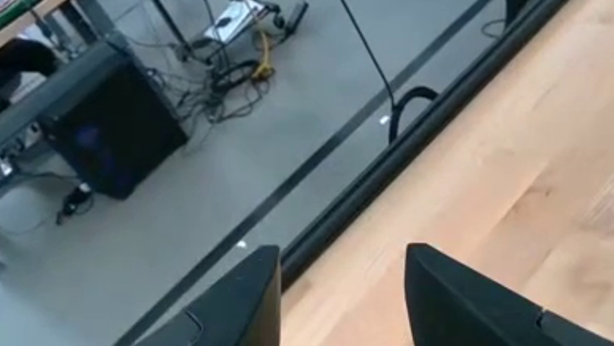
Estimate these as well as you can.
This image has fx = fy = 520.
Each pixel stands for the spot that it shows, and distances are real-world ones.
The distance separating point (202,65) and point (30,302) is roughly 5.7 ft.
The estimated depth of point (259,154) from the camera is 8.2 ft.
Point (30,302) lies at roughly 7.8 ft from the camera.
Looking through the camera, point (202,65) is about 11.0 ft away.
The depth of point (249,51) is 10.7 ft.
